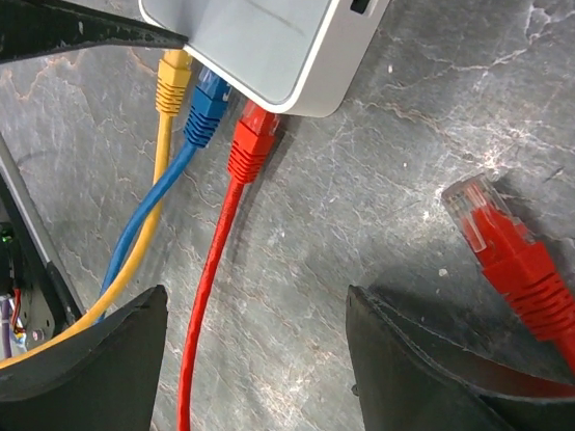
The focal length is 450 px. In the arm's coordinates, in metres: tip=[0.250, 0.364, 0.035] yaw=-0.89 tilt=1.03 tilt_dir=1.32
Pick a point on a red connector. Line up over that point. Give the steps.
Red connector: at (519, 270)
Where the gripper would land: (308, 282)
Error right in the image ≈ 0.075 m
Error up in the image ≈ 0.016 m
Image right, in the arm's axes = (cos(yaw), sin(yaw)) = (cos(-0.89), sin(-0.89)) = (0.629, -0.777)
Image up, in the arm's axes = (-sin(yaw), cos(yaw)) = (0.777, 0.629)
Move = error right × image right + error up × image up = 0.075 × (0.629, -0.777) + 0.016 × (0.777, 0.629) = (0.060, -0.048) m
Target = tip + move = (0.250, 0.364) + (0.060, -0.048) = (0.310, 0.316) m
Length of the move = √(0.060² + (-0.048)²) = 0.077 m
Lined up already (within 0.02 m)? 0.077 ≥ 0.02, so no
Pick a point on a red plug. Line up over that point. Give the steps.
Red plug: at (256, 127)
Where the gripper would land: (308, 282)
Error right in the image ≈ -0.011 m
Error up in the image ≈ 0.056 m
Image right, in the arm's axes = (cos(yaw), sin(yaw)) = (cos(-0.89), sin(-0.89)) = (0.629, -0.777)
Image up, in the arm's axes = (-sin(yaw), cos(yaw)) = (0.777, 0.629)
Move = error right × image right + error up × image up = -0.011 × (0.629, -0.777) + 0.056 × (0.777, 0.629) = (0.037, 0.044) m
Target = tip + move = (0.250, 0.364) + (0.037, 0.044) = (0.287, 0.408) m
Length of the move = √(0.037² + 0.044²) = 0.057 m
Lined up already (within 0.02 m)? 0.057 ≥ 0.02, so no
